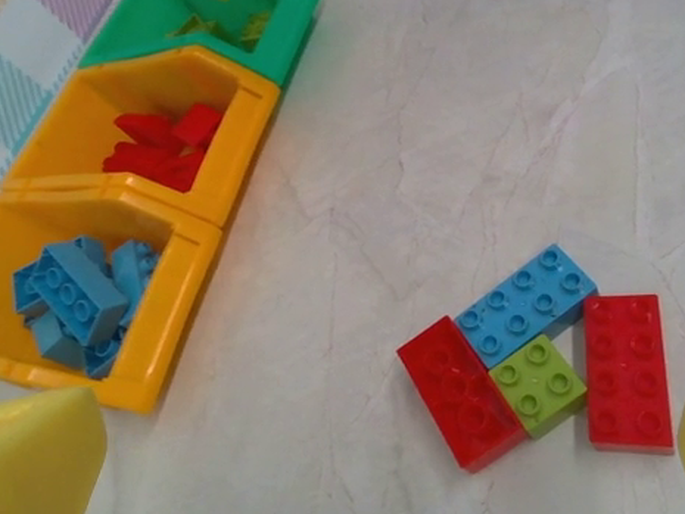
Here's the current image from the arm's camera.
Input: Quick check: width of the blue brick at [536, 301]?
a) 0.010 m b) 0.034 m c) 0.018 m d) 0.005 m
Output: b
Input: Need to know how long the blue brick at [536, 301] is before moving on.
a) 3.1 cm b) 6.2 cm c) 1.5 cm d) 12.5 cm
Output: b
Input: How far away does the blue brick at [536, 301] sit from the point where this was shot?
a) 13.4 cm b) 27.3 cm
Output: b
